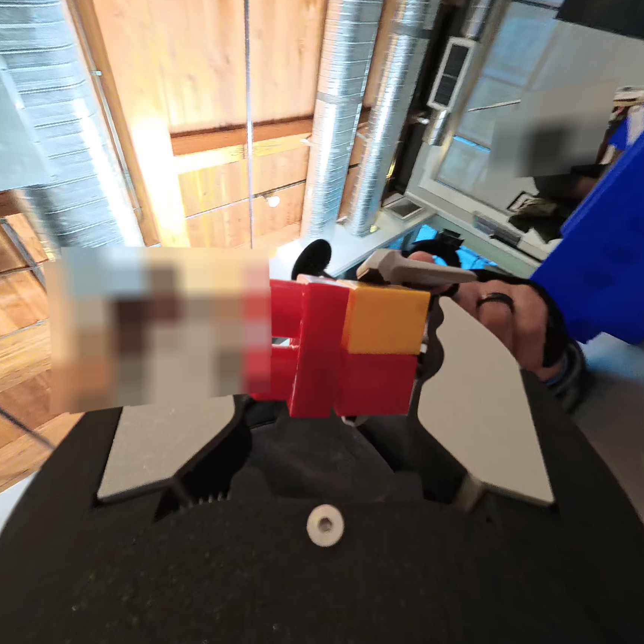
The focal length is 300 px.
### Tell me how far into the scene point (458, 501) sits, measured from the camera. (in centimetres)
It's 6.4 cm away.

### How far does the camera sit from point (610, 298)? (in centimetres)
About 24.7 cm.

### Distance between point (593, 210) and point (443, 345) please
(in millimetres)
Around 234 mm, point to point.

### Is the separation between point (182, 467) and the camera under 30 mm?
No.

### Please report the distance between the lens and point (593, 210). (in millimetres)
Somewhere near 224 mm.

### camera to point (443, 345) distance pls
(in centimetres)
Its depth is about 9.4 cm.

